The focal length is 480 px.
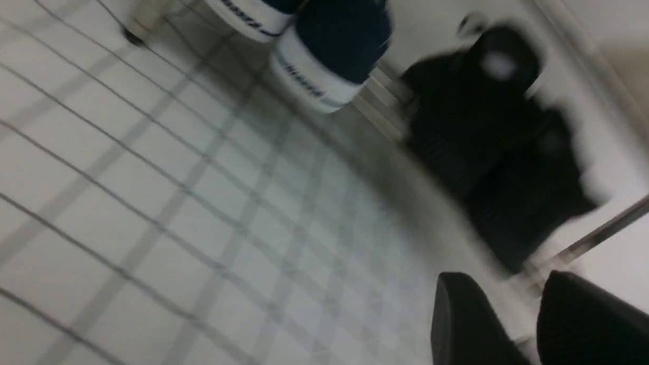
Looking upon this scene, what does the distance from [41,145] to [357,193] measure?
0.306m

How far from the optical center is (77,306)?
0.204 m

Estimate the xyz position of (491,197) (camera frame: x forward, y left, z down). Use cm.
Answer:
(40.7, -14.1, 1.3)

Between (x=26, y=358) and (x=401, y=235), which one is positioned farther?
(x=401, y=235)

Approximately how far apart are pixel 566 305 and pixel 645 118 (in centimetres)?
41.9

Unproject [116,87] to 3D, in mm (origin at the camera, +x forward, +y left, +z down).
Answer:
(318, 137, -62)

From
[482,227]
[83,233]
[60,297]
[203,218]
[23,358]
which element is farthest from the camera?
[482,227]

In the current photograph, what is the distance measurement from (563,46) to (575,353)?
43.5 centimetres

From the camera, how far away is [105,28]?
0.352 meters

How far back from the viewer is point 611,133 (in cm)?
49.2

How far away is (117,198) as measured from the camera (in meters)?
0.258

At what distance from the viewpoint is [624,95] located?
1.485ft

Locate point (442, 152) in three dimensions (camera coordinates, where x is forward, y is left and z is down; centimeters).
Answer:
(40.4, -9.9, -2.5)

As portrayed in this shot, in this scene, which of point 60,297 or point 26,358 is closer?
point 26,358

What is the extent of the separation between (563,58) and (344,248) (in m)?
0.284

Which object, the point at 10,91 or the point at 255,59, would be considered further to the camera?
the point at 255,59

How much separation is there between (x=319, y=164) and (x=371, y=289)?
13.5 centimetres

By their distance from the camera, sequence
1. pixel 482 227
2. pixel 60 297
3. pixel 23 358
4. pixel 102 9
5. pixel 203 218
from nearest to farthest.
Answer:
1. pixel 23 358
2. pixel 60 297
3. pixel 203 218
4. pixel 102 9
5. pixel 482 227

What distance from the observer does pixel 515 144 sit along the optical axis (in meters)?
0.399

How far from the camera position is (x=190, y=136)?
0.342 metres

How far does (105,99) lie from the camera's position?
303mm

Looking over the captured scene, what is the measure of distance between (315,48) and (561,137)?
230mm

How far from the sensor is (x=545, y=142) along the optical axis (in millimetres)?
401
